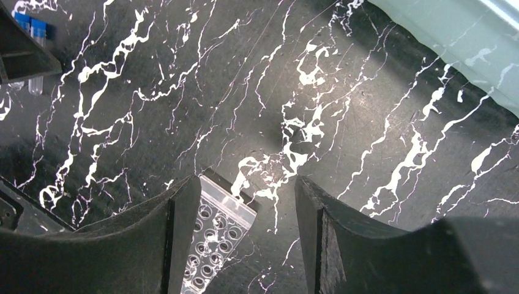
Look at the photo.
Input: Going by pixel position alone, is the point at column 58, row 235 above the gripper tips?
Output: No.
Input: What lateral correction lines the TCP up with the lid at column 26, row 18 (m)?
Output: 0.253 m left.
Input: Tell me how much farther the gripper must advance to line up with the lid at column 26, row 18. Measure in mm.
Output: 225 mm in the pointing direction.
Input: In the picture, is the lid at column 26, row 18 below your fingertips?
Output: No.
